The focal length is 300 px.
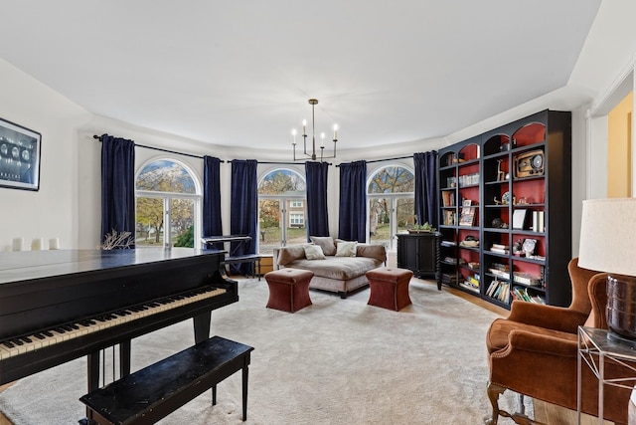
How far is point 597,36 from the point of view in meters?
2.22

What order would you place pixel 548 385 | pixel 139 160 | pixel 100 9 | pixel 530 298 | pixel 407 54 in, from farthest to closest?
1. pixel 139 160
2. pixel 530 298
3. pixel 407 54
4. pixel 100 9
5. pixel 548 385

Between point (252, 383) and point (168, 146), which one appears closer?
point (252, 383)

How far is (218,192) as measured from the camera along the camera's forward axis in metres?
6.06

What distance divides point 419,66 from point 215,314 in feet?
11.9

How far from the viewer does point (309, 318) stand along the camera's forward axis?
3680mm

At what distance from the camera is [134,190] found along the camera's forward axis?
4750mm

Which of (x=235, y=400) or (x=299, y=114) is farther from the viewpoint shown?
(x=299, y=114)

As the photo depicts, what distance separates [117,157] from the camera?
4484mm

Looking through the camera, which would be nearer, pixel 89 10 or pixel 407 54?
pixel 89 10

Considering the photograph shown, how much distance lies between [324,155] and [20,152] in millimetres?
4809

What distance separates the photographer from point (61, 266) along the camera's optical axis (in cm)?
166

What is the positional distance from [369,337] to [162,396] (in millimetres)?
2127

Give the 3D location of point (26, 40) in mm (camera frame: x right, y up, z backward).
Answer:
(-2250, 1326, -2328)

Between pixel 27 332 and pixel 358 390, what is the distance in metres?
1.92

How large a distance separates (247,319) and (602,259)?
3.29 metres

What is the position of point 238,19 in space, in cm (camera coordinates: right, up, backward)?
(-56, 134, -210)

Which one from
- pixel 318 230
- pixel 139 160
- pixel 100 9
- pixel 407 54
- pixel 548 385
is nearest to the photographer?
pixel 548 385

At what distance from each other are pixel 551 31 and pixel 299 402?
3.20 meters

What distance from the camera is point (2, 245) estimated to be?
9.58 feet

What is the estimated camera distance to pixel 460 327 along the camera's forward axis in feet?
10.9

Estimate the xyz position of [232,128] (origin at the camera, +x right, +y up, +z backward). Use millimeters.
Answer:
(-1392, 1352, -4887)

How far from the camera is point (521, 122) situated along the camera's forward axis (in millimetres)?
3797
